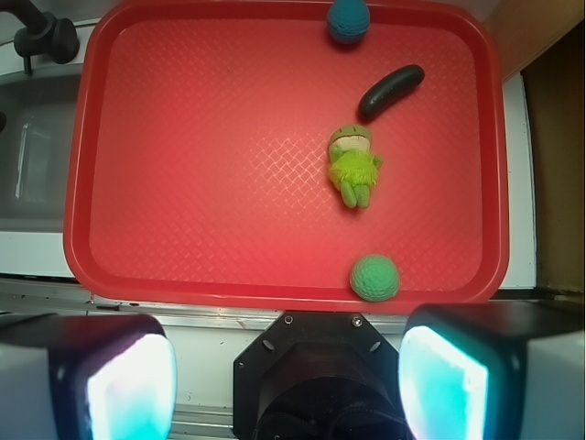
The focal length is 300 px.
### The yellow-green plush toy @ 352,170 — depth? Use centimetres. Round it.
25 centimetres

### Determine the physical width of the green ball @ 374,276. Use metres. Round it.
0.04 metres

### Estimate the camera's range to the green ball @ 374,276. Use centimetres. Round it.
25 centimetres

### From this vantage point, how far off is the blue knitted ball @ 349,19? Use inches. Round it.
11 inches

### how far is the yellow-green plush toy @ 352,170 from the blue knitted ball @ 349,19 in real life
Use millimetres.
148 millimetres

